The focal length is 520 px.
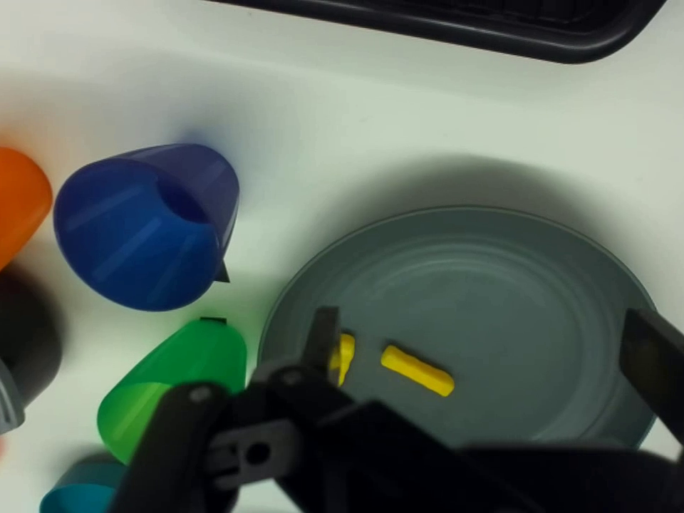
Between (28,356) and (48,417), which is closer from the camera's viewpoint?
(28,356)

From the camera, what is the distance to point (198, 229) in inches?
12.64

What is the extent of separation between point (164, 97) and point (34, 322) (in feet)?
0.567

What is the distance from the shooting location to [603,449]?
92 mm

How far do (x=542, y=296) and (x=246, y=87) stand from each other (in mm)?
217

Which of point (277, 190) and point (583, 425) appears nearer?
point (277, 190)

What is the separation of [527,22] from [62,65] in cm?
24.6

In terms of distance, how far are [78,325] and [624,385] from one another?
0.374 metres

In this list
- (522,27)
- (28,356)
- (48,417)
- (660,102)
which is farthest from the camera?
(48,417)

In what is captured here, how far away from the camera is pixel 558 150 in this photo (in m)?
0.286

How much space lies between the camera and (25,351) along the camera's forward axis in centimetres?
33.8

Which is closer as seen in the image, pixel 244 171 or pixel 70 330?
pixel 244 171

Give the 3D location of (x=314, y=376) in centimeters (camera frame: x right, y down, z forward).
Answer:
(-0.6, 2.7, 11.7)

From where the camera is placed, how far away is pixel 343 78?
282 mm

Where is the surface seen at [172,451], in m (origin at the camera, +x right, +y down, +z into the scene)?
(-0.029, 0.034, 0.094)

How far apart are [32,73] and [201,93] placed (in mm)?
94

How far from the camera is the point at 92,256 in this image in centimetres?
27.0

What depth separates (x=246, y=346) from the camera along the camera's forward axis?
1.222 ft

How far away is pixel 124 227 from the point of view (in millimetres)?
292

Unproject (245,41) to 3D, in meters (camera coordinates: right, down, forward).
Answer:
(-0.050, -0.113, 0.280)

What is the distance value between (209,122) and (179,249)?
0.242 ft

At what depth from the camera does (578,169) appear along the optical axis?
29.0cm

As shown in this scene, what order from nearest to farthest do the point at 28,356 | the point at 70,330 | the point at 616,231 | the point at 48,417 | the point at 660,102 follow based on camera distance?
the point at 660,102 < the point at 616,231 < the point at 28,356 < the point at 70,330 < the point at 48,417
